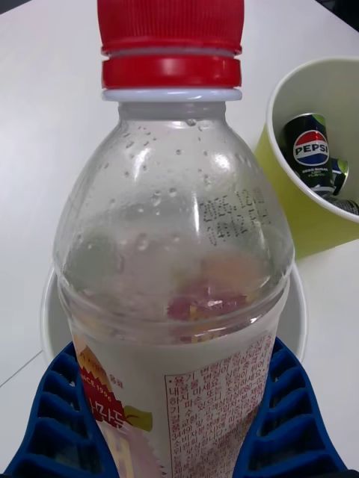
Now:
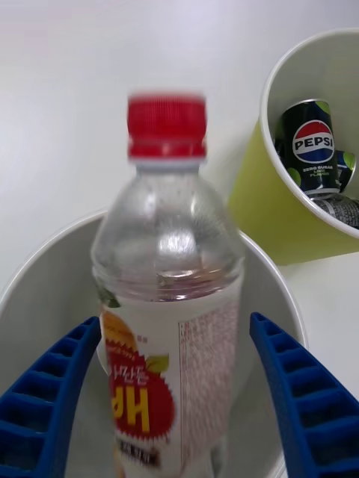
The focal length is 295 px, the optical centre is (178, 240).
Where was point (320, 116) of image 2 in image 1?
[317, 127]
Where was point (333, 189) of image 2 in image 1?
[329, 187]
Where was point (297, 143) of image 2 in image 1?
[297, 149]
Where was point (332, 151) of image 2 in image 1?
[327, 156]
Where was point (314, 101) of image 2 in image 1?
[311, 115]
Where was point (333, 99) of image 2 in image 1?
[327, 114]
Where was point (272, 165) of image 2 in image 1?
[276, 161]
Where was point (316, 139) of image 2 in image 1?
[313, 145]
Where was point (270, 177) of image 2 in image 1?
[274, 172]
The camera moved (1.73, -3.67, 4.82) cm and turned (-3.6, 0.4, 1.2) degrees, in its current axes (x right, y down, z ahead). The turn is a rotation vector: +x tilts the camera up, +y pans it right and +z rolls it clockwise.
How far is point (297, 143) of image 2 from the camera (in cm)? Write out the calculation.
Match in image 1: (297, 149)
Lens distortion: small
Without the rotation = (297, 149) rotated by (3.6, -0.4, -1.2) degrees = (295, 126)
Parallax in y = 126 − 143 = -17 px
Pixels from centre = 126 − 240 = -114 px
Depth = (focal length × move down − pixels from centre × move ahead) / parallax = (295 × (-3.67) − (-114) × 4.82) / (-17) = (-1082.65 − (-549.48)) / (-17) = -533.17 / (-17) = 31.4 cm
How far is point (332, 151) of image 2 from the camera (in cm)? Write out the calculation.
Match in image 1: (327, 156)
Lens distortion: small
Without the rotation = (327, 156) rotated by (3.6, -0.4, -1.2) degrees = (325, 133)
Parallax in y = 133 − 151 = -18 px
Pixels from centre = 133 − 240 = -107 px
Depth = (focal length × move down − pixels from centre × move ahead) / parallax = (295 × (-3.67) − (-107) × 4.82) / (-18) = (-1082.65 − (-515.74)) / (-18) = -566.91 / (-18) = 31.5 cm
